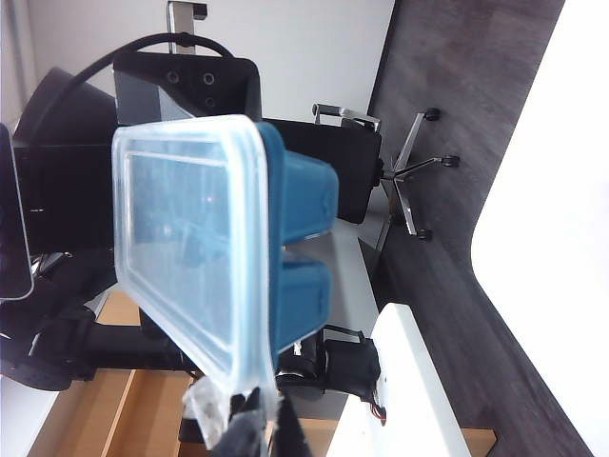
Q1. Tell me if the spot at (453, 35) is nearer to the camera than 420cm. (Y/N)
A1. Y

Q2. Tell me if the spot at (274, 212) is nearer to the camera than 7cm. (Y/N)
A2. N

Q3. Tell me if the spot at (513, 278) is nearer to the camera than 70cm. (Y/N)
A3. Y

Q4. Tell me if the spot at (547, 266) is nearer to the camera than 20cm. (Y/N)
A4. N

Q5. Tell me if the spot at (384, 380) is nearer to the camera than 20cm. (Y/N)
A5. N

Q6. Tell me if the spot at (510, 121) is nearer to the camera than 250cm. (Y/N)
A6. Y

